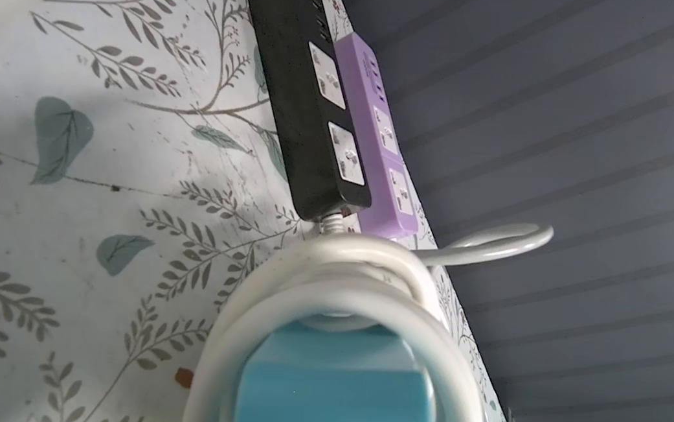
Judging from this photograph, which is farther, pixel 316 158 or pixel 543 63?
pixel 543 63

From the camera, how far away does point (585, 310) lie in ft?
1.77

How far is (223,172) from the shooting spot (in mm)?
205

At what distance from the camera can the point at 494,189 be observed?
0.53 meters

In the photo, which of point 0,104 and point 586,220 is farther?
point 586,220

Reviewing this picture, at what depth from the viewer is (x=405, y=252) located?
11.8 cm

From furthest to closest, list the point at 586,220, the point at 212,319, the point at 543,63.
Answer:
the point at 586,220
the point at 543,63
the point at 212,319

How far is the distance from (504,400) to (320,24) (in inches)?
21.59

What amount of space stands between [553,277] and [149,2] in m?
0.52

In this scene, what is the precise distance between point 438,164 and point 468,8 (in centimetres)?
16.0

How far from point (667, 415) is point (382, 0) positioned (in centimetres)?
59.2

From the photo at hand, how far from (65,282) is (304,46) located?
0.19 metres

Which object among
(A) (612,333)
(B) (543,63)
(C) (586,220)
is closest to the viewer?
(B) (543,63)

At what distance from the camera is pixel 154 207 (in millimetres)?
162

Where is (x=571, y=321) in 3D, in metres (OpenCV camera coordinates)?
(0.293, 0.131, 0.548)

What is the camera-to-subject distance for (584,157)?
0.49 m

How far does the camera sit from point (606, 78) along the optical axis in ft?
1.50

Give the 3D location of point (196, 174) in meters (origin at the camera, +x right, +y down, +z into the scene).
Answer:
(-0.061, -0.014, 0.188)

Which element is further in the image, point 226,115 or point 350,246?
point 226,115

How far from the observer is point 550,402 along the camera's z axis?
59.4cm

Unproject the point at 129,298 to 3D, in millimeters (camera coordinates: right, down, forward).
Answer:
(-69, 27, 141)

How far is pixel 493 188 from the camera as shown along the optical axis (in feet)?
1.72
